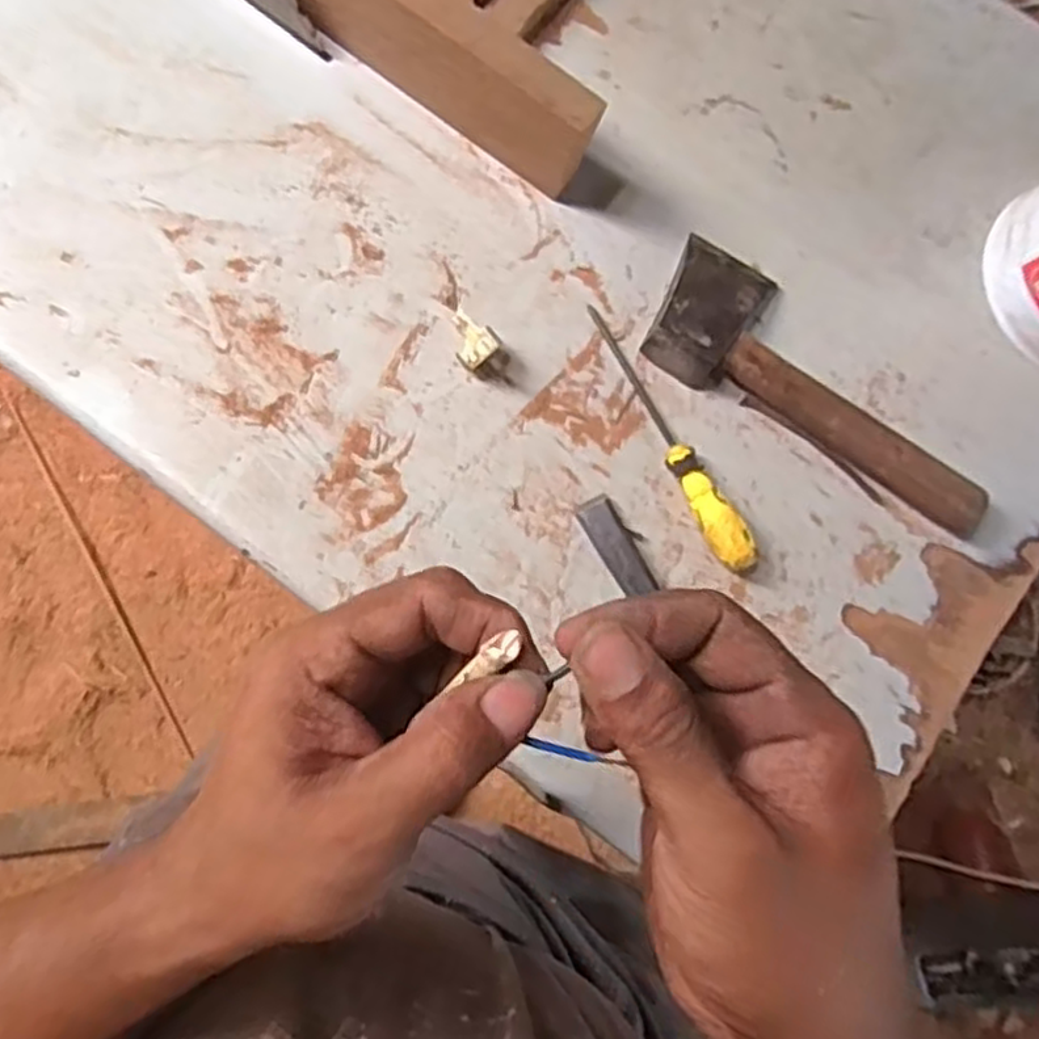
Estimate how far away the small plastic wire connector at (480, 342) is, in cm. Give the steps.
Edge pixels: (459, 310), (501, 358)
Actual size parallel to the image plane ~ 4.6 cm
Size in the image = sqrt((501 - 459)**2 + (358 - 310)**2) = 64 px
Focal length ~ 850 px
Depth = focal length * actual size / size in the image = 850 * 4.6 / 64 = 61.1 cm
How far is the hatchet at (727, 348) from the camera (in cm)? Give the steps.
Edge pixels: (659, 308), (988, 503)
Actual size parallel to the image plane ~ 27.8 cm
Size in the image = sqrt((988 - 659)**2 + (503 - 308)**2) = 382 px
Depth = focal length * actual size / size in the image = 850 * 27.8 / 382 = 61.9 cm
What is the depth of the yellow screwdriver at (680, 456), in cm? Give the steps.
Edge pixels: (590, 306), (751, 574)
Actual size parallel to the image plane ~ 22.5 cm
Size in the image = sqrt((751 - 590)**2 + (574 - 306)**2) = 313 px
Depth = focal length * actual size / size in the image = 850 * 22.5 / 313 = 61.1 cm
